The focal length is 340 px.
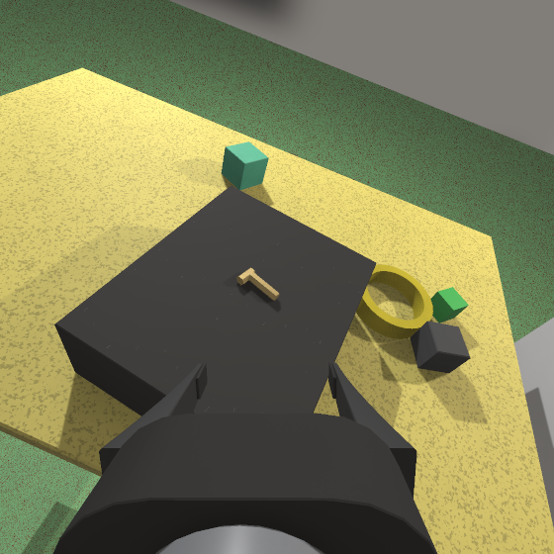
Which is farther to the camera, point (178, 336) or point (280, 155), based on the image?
point (280, 155)

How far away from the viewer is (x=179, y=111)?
63.2 centimetres

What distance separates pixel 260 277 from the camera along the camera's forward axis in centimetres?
31.1

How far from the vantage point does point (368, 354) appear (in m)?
0.382

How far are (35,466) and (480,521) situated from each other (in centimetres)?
116.7

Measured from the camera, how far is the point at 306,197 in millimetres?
553

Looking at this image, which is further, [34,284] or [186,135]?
[186,135]

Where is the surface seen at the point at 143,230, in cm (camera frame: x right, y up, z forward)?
(-16.4, 5.8, 41.8)

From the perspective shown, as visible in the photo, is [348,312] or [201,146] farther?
[201,146]

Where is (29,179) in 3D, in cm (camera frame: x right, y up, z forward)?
(-31.0, 12.2, 42.5)

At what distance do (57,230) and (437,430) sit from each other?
0.463 metres

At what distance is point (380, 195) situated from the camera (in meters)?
0.616

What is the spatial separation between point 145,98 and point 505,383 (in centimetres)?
72.6

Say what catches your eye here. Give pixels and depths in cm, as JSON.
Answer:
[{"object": "hex key", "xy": [257, 283], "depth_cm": 29.7}, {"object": "block", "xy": [244, 165], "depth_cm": 48.7}, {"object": "cube", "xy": [439, 347], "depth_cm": 36.1}, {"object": "box", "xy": [222, 315], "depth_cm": 27.4}]

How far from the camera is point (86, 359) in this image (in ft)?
0.831

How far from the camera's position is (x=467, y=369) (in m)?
0.404

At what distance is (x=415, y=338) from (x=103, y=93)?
2.138ft

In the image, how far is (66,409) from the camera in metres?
0.273
